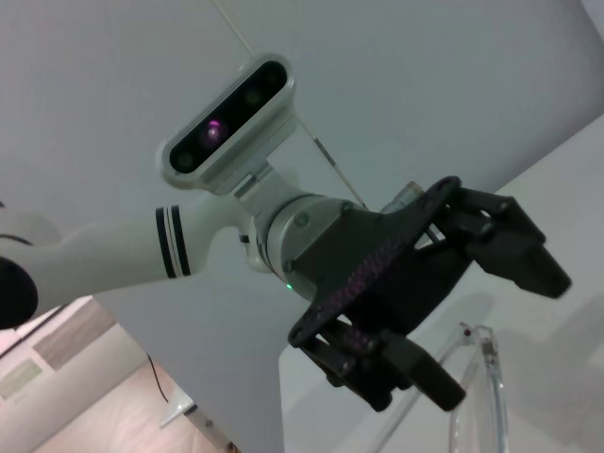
Depth of pixel 393,81 from the viewer? Measure in mm. Tell me briefly.
Pixel 393,81 has a depth from the camera of 687 mm.

Guess how far pixel 574,354 is from the lens. Measure in mm. Tell me briefly.
The z-distance from the camera to pixel 574,354 is 424 mm.

Depth of pixel 176,292 from the viewer? Measure in mm. Tell me briefly.
The image puts pixel 176,292 at a depth of 734 mm.

Estimate the camera's range to pixel 359,159. Measure in mm. Tell me briefly.
The image puts pixel 359,159 at a depth of 709 mm.

